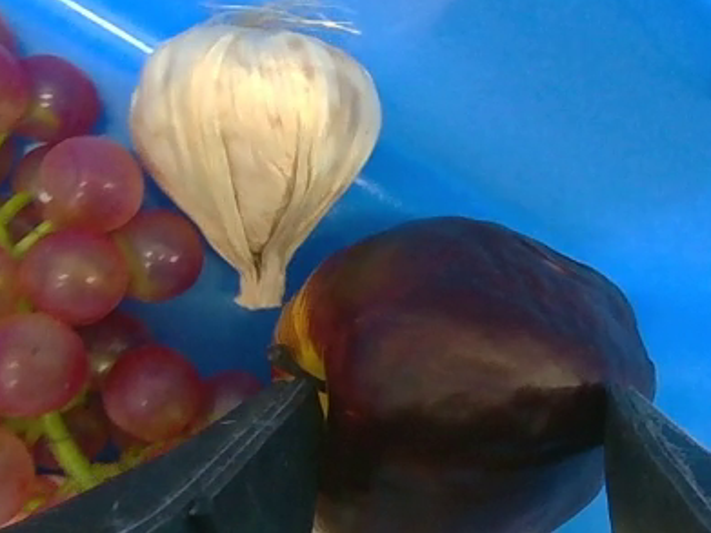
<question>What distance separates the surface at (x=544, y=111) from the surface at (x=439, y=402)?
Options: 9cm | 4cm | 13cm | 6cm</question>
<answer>6cm</answer>
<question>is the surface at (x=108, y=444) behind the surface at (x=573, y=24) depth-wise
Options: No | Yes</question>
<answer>Yes</answer>
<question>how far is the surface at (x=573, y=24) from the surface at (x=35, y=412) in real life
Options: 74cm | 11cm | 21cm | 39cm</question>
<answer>11cm</answer>
